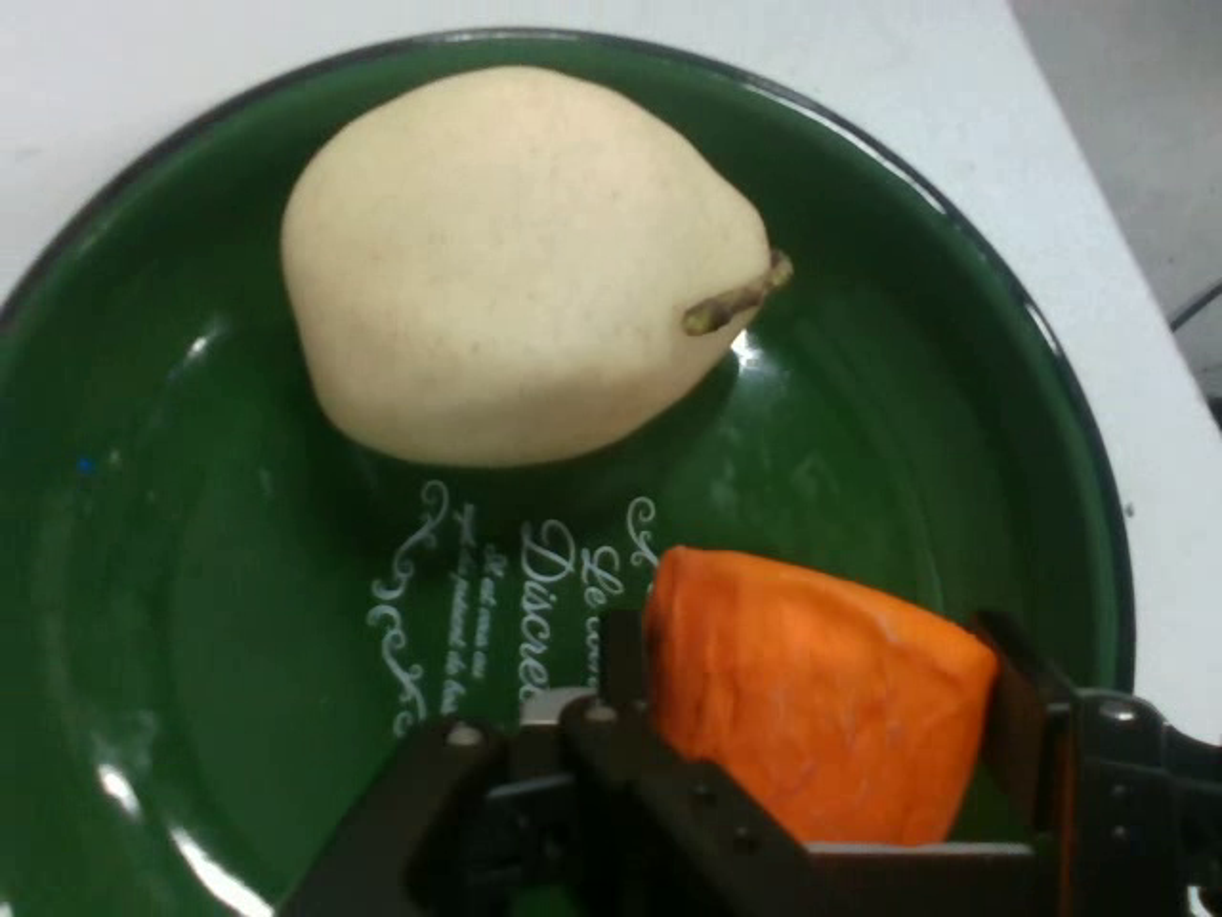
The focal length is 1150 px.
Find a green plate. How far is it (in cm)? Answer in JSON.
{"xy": [153, 633], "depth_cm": 24.0}
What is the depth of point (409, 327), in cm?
19.9
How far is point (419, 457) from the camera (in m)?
0.223
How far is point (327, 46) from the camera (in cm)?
27.9
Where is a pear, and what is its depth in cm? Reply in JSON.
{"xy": [508, 268], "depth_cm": 20.0}
